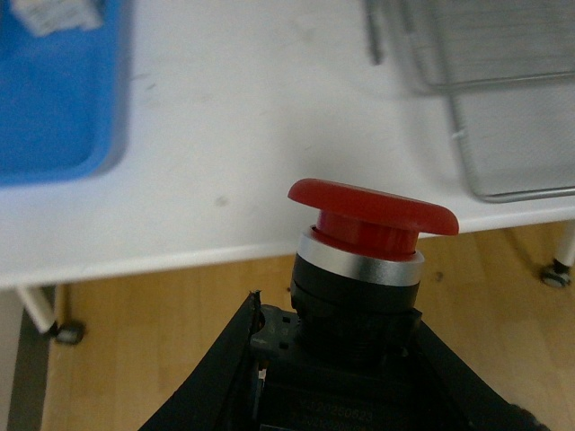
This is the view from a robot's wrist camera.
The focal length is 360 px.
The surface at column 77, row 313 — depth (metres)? The depth is 1.116 m.
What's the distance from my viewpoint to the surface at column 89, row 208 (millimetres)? Maybe 339 mm.
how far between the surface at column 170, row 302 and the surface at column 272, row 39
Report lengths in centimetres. The distance is about 92.1 cm.
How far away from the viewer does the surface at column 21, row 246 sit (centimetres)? Looks like 32.8 cm.
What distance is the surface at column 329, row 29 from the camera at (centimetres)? Around 40.6 cm.
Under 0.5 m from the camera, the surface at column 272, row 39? yes
